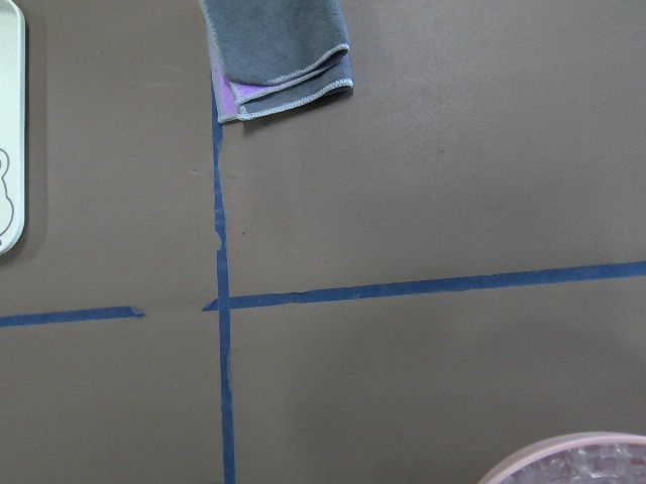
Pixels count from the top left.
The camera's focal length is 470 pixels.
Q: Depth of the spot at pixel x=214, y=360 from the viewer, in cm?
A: 38.6 centimetres
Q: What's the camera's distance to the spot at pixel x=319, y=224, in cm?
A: 38.1 centimetres
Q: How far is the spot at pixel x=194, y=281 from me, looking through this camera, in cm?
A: 39.9 centimetres
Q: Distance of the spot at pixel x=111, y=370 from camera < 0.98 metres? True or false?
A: true
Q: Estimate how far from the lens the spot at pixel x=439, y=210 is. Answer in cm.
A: 36.1 centimetres
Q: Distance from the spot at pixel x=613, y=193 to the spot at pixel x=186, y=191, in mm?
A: 338 millimetres
